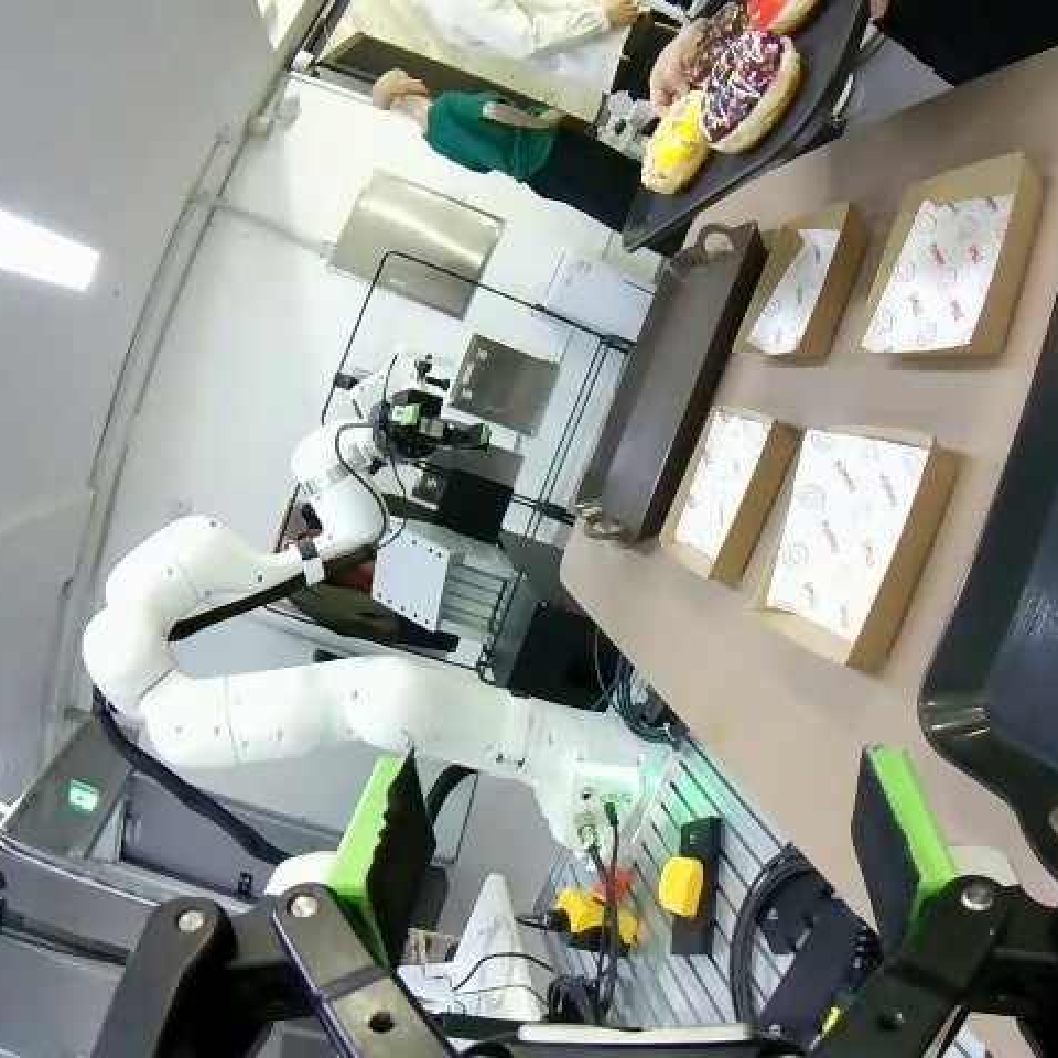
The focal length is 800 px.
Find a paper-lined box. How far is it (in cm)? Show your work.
Position in the image: (871, 486)
Edges: (821, 652), (887, 430)
Size in the image = sqrt((887 - 821)^2 + (652 - 430)^2) = 232 px
True size ≈ 14.8 cm
Depth = focal length * true size / size in the image = 800 * 14.8 / 232 = 51.0 cm
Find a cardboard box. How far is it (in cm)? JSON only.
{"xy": [944, 292], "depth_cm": 50.9}
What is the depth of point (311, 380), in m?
4.065
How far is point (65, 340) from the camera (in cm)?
266.0
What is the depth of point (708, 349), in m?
0.820
